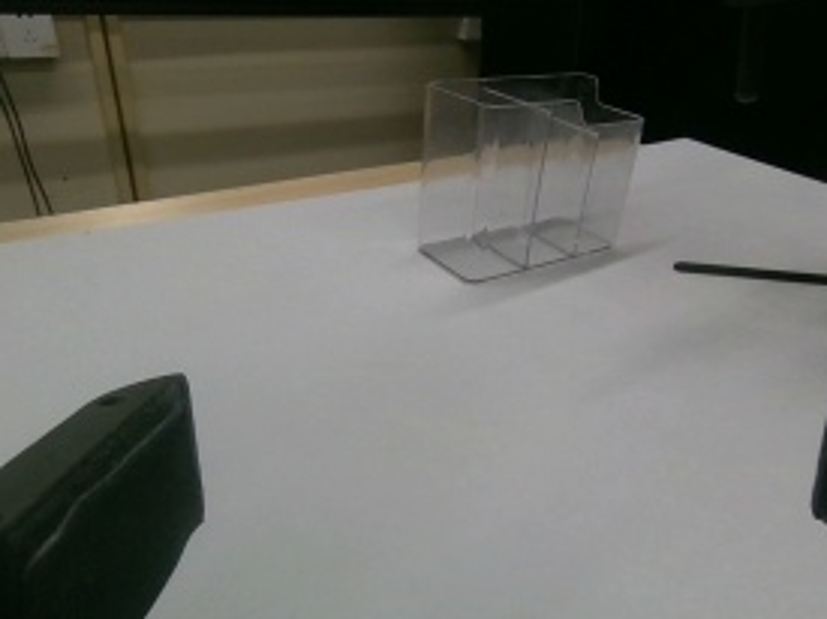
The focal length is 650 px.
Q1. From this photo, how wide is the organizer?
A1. Probably around 0.131 meters.

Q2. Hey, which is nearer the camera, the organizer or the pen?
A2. Pretty sure it's the organizer.

